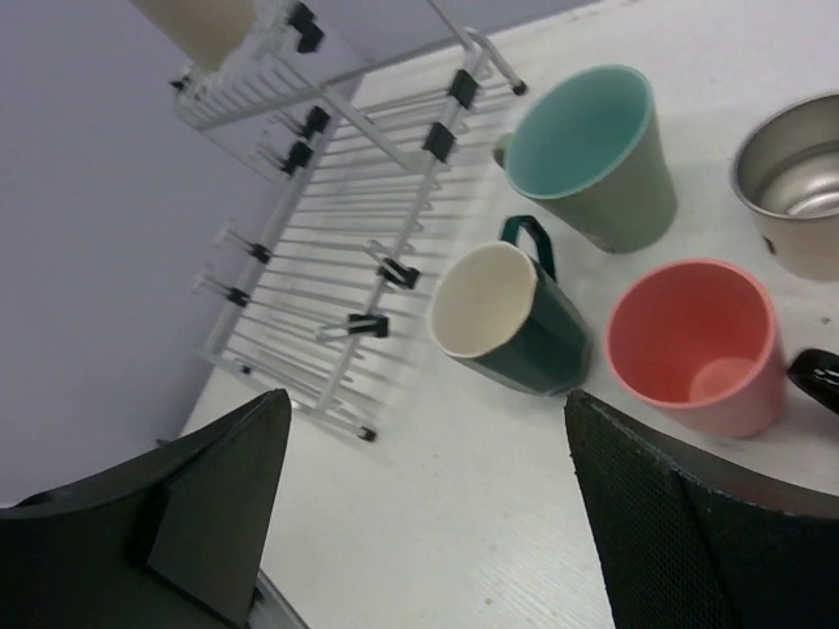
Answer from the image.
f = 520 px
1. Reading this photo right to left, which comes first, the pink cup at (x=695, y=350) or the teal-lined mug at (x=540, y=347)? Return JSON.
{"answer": "the pink cup"}
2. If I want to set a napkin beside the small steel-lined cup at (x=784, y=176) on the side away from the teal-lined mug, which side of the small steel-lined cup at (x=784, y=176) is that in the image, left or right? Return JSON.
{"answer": "right"}
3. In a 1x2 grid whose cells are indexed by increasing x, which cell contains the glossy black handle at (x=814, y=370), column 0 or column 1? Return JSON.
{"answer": "column 1"}
